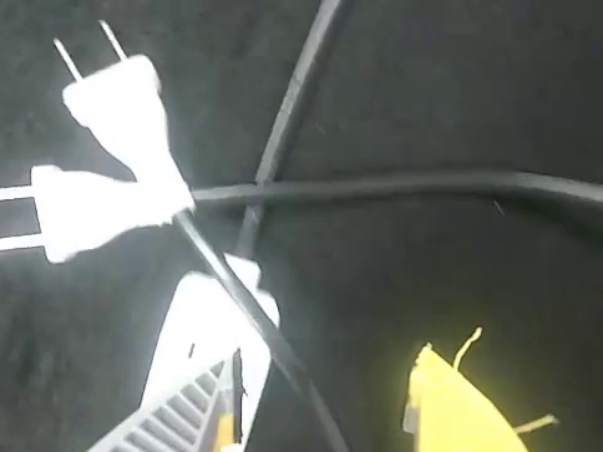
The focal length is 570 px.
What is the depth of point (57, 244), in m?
0.15
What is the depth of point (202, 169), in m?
0.15
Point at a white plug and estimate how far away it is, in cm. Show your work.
Position in the image: (84, 208)
Edges: (69, 258), (84, 171)
Size in pixels = sqrt((84 - 69)^2 + (258 - 171)^2) = 88 px
Real size: about 2.4 cm
Distance from the camera = focal length * real size / size in pixels = 570 * 2.4 / 88 = 15.5 cm
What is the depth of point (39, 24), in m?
0.15
